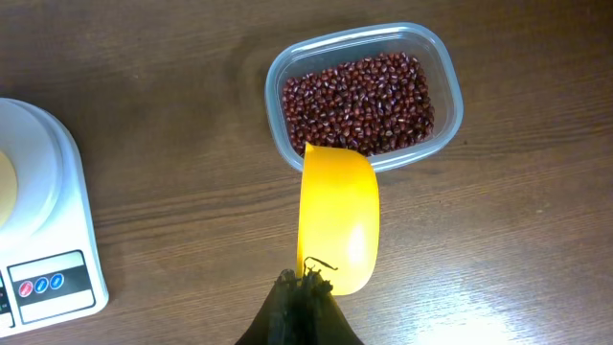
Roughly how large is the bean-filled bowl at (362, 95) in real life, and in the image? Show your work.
Physical span: about 16.2 cm
Edge pixels: (269, 119), (457, 82)
Span in the image = sqrt((457 - 269)^2 + (119 - 82)^2) = 192 px
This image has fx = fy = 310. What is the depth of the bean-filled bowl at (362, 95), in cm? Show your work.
Distance from the camera = focal length * physical span / span in the image = 310 * 16.2 / 192 = 26.2 cm
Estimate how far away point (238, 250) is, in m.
0.313
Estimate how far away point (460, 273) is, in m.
0.317
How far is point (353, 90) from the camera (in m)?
0.292
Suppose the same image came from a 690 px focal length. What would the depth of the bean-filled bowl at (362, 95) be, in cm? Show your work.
Distance from the camera = focal length * physical span / span in the image = 690 * 16.2 / 192 = 58.2 cm
